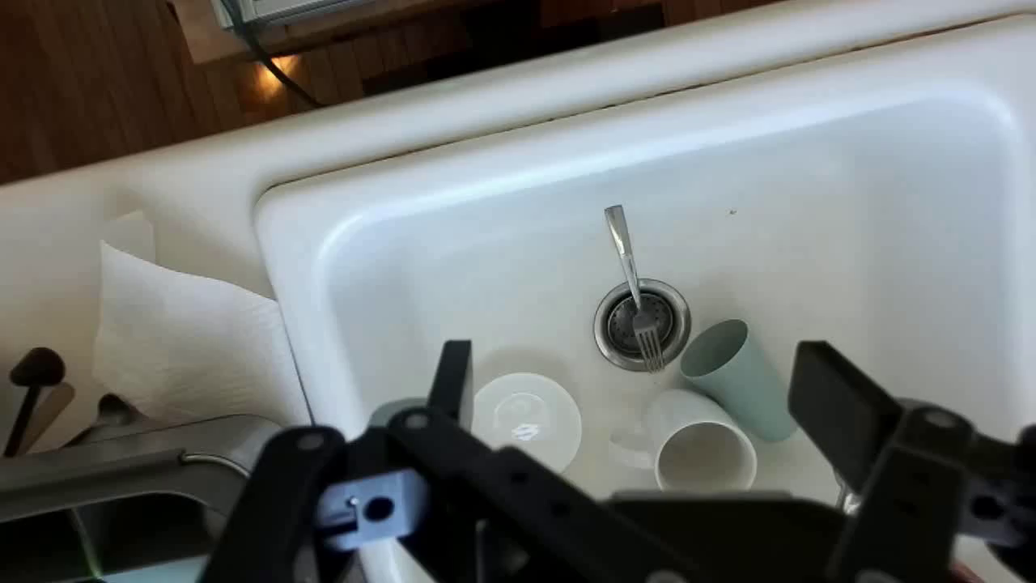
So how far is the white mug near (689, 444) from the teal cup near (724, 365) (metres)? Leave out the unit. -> 0.105
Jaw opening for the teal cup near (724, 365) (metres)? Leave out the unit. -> 0.071
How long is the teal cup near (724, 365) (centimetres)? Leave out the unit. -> 14.8
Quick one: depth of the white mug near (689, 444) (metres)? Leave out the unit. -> 0.672
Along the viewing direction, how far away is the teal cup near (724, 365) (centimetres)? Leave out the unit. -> 63.3
